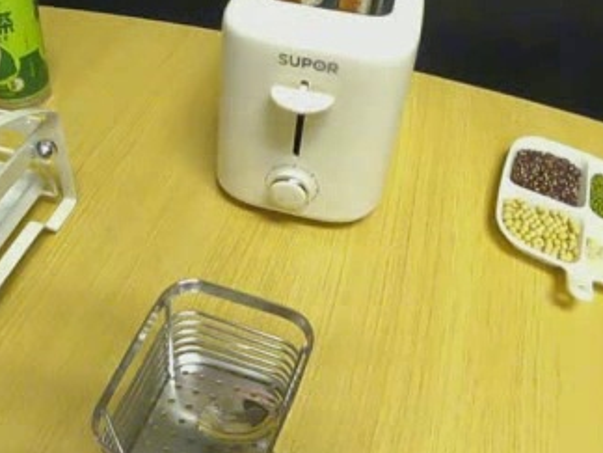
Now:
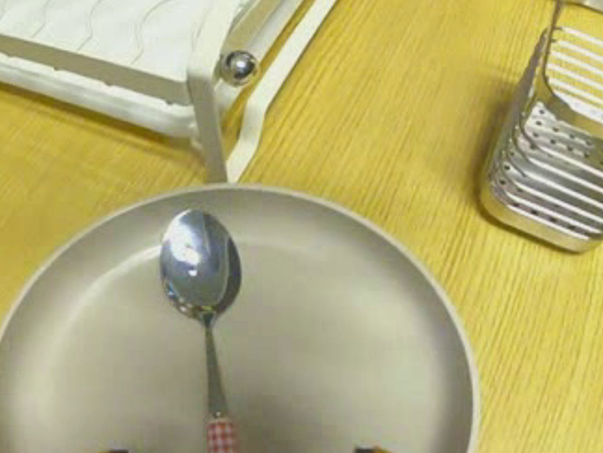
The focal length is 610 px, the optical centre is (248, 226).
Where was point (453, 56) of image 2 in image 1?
[130, 306]
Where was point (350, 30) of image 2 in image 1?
[40, 283]
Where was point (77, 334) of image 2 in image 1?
out of view
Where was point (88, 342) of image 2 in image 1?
out of view
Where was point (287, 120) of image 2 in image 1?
out of view
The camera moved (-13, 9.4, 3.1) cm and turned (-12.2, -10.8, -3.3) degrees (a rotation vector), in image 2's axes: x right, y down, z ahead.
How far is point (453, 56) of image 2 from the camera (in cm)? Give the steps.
Match in image 1: (130, 306)
Lens distortion: too large to triangulate
Depth by eye: about 35.0 cm
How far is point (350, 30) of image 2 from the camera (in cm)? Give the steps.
Match in image 1: (40, 283)
Lens distortion: too large to triangulate
Depth by eye: about 36.9 cm
